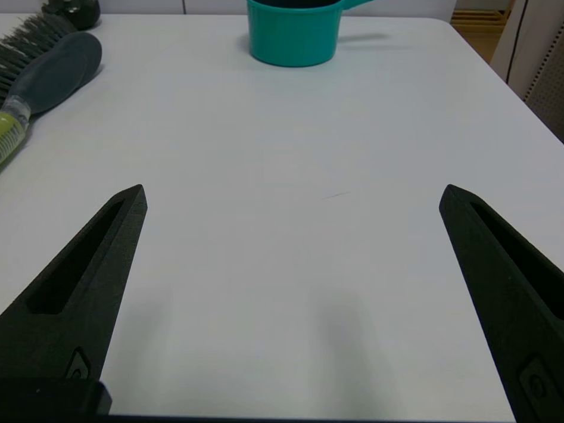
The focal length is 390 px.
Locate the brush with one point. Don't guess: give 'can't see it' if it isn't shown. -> (47, 75)
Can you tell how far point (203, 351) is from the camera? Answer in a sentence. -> The camera depth at point (203, 351) is 18.9 cm.
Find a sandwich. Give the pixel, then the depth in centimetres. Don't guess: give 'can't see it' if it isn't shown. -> can't see it
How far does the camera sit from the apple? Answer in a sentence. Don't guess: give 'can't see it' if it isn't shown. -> can't see it
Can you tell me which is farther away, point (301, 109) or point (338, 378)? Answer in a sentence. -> In terms of distance to the camera, between point (301, 109) and point (338, 378) the larger belongs to point (301, 109).
